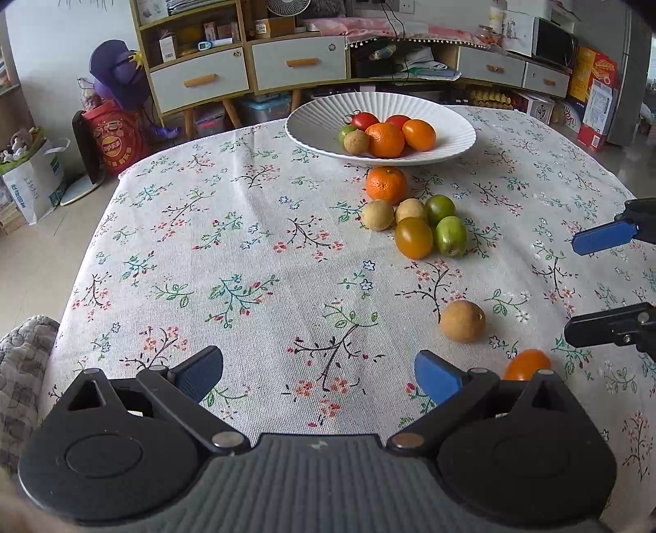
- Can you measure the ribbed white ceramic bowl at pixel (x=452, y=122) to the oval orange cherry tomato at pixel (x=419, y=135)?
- 7.6 centimetres.
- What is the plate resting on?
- It is resting on a table covered with a floral tablecloth.
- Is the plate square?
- No, the plate is round.
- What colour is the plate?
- The plate is white.
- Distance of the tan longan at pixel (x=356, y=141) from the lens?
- 27.2 centimetres.
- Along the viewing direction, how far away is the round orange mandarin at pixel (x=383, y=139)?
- 27.6 centimetres.
